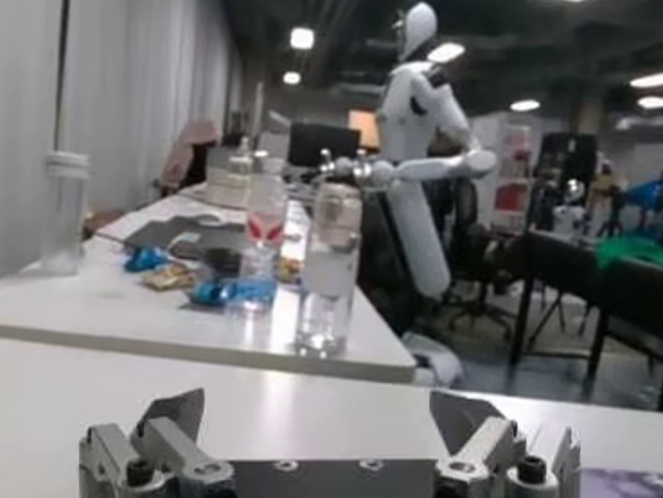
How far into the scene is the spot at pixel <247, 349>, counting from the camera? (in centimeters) around 70.3 cm
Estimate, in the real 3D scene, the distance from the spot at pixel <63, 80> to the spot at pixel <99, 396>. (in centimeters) around 285.8 cm
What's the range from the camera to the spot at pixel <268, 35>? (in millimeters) around 6595 mm
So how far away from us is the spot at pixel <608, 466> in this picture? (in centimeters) around 54.2 cm
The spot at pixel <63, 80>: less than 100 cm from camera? no
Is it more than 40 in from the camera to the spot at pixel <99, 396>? no
